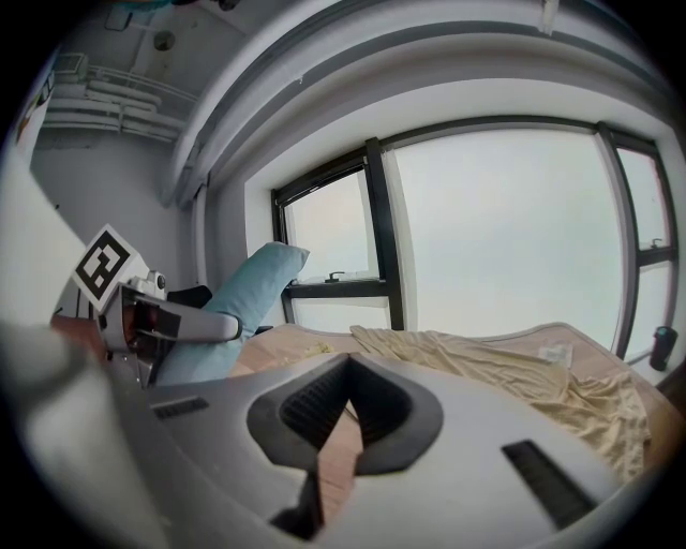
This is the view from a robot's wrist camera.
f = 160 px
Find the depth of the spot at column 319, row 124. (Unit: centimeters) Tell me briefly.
68.8 cm, roughly.

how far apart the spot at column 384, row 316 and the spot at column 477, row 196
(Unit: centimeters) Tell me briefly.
87.5 cm

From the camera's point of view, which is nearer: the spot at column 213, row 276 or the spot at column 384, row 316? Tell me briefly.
the spot at column 384, row 316

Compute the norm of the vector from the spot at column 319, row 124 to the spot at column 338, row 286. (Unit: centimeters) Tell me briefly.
Best guess: 98.1 cm.

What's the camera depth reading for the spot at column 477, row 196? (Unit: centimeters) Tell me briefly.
Depth: 67.6 cm.

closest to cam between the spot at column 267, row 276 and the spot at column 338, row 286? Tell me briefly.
The spot at column 267, row 276 is nearer the lens.

